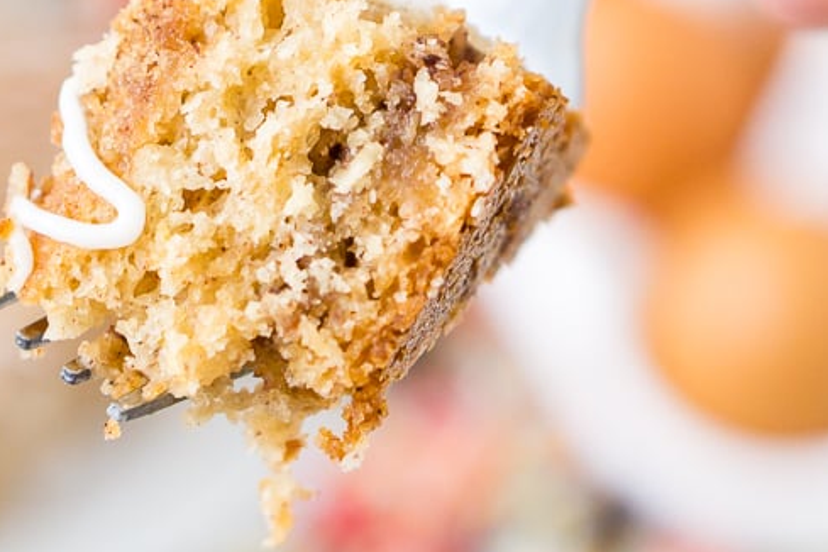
Please report the distance between the lens and the white icing drizzle at (93, 183).
=> 236 mm
